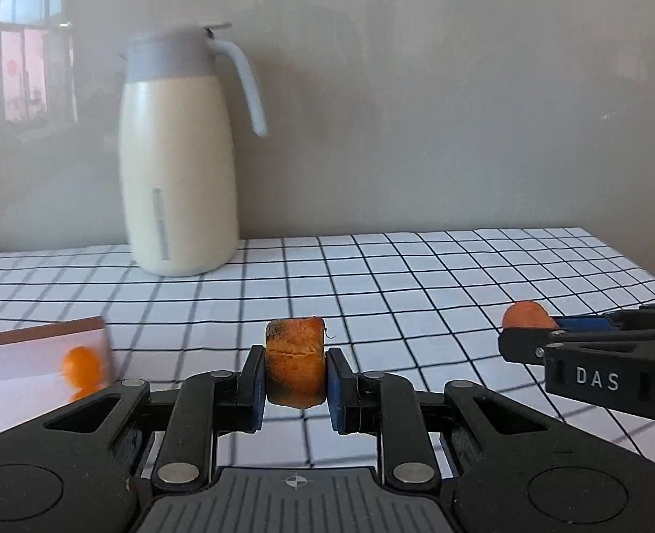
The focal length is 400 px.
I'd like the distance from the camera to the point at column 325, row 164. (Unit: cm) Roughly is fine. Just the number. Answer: 53
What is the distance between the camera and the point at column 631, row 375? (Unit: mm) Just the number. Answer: 101
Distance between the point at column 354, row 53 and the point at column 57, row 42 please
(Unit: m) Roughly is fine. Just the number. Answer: 0.41
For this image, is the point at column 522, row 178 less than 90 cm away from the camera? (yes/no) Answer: Yes
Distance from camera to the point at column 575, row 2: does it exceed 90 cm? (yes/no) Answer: No
